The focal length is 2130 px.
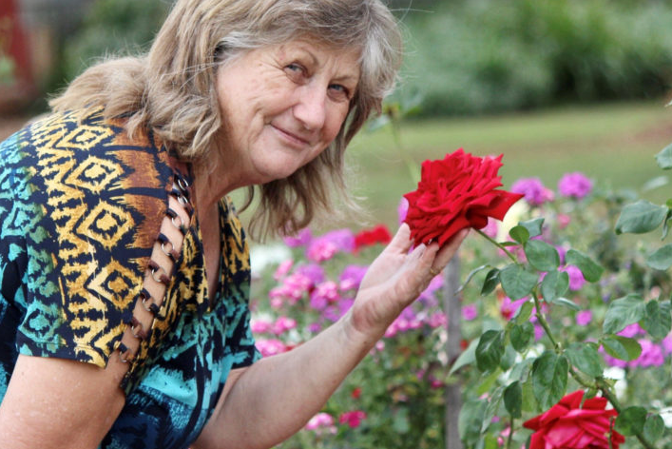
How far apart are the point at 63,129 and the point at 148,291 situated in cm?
29

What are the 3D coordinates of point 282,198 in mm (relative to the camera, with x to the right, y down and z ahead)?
(-101, -50, 4057)

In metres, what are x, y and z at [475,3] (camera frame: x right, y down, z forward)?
(1.65, -2.60, 25.07)

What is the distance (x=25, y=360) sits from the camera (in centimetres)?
281

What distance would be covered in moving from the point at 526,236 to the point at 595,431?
1.17 feet

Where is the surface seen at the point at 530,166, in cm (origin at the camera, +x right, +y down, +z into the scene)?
(127, -38, 1393)

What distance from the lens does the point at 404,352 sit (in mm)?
4924

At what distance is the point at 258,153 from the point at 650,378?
187 centimetres

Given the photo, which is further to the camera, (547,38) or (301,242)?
(547,38)

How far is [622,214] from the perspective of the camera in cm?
333

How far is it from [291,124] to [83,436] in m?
0.69

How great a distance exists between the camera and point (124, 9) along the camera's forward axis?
76.5 ft

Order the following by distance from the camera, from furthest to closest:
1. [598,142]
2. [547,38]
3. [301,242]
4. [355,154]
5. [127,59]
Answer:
1. [547,38]
2. [598,142]
3. [301,242]
4. [355,154]
5. [127,59]

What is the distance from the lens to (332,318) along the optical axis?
5240 mm

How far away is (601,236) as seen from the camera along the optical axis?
5277 mm

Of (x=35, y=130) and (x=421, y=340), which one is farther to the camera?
(x=421, y=340)

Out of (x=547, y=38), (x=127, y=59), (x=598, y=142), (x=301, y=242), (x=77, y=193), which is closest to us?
(x=77, y=193)

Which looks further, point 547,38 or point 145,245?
point 547,38

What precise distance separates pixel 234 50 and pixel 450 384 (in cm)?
140

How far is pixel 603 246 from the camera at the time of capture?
532 centimetres

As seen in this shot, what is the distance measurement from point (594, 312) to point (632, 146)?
35.3 feet

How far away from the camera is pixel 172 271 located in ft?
9.66

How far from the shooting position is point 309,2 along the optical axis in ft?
10.5
